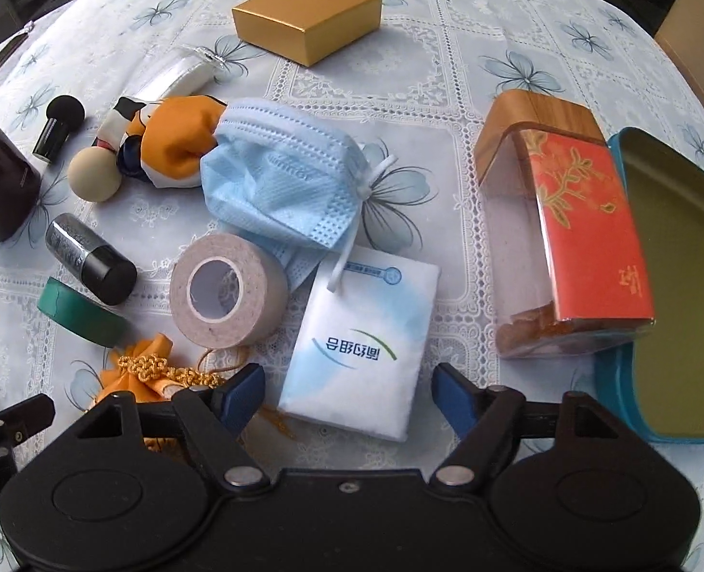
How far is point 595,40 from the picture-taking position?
28.5 centimetres

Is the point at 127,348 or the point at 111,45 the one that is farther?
the point at 111,45

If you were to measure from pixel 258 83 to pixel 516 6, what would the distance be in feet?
1.058

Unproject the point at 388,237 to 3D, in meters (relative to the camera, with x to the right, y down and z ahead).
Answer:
(0.019, -0.025, 0.189)

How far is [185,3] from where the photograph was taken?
0.950 ft

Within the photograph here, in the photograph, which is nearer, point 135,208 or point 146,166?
point 146,166

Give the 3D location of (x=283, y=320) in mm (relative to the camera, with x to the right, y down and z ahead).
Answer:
(-34, 17, 173)

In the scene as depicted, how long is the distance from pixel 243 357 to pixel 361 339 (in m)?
0.063

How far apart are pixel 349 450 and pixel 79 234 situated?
0.187m

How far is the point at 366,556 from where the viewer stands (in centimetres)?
4.0

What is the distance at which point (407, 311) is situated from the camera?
14.6 centimetres

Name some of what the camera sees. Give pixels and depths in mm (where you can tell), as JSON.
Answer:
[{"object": "gold box", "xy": [307, 14], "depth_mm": 208}, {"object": "open blue tin", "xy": [674, 281]}, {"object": "red-labelled clear snack box", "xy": [574, 233]}, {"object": "orange patterned scarf", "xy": [179, 141], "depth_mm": 161}, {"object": "blue face mask", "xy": [285, 175], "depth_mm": 130}, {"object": "white tissue pack", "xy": [361, 343], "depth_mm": 142}]

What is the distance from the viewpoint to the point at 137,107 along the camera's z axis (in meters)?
0.170

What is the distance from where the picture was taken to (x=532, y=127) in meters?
0.141

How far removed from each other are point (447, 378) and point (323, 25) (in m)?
0.241

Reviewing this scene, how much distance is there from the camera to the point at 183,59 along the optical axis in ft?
0.678

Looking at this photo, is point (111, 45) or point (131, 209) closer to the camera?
point (131, 209)

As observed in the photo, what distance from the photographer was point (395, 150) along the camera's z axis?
0.209 meters
